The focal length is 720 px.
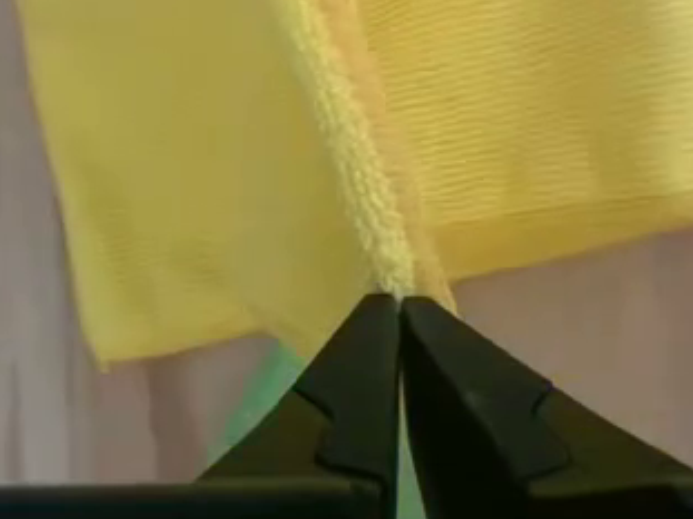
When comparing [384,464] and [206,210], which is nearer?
[384,464]

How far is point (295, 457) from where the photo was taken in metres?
0.062

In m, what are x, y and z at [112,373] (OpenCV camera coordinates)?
(-0.065, 0.031, 0.203)

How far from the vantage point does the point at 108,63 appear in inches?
7.65

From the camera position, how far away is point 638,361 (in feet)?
0.528

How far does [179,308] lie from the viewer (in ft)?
0.638

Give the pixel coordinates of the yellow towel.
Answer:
(391,259)

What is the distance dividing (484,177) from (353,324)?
72 millimetres

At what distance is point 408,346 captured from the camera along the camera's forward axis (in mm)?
92

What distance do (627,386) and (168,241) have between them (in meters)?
0.118

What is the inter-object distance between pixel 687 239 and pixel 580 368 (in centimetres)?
3.7

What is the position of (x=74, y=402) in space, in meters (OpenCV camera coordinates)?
(-0.077, 0.040, 0.208)

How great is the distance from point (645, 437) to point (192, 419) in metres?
0.112

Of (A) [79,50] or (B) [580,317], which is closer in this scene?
(B) [580,317]

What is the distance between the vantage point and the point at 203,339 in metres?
0.194

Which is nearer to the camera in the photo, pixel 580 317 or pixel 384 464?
pixel 384 464

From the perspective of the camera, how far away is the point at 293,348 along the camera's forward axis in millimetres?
185

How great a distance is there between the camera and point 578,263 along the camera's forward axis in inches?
6.42
